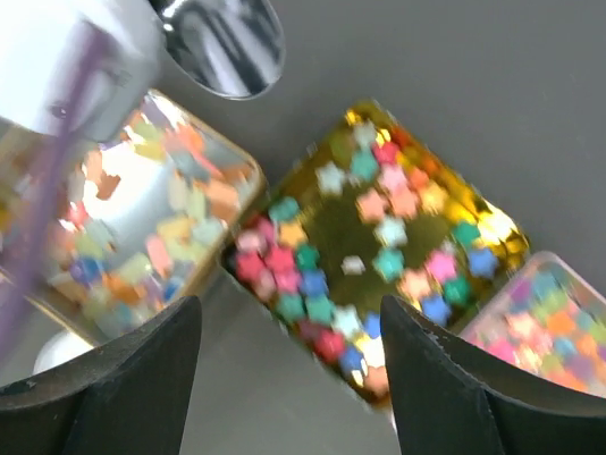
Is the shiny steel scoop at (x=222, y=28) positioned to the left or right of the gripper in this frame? Looks like left.
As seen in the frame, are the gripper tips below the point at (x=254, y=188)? Yes.
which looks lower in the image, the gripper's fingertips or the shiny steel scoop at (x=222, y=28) The gripper's fingertips are lower in the image.
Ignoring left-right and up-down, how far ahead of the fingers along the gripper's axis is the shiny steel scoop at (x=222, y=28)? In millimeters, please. Roughly 128 mm ahead of the tips.
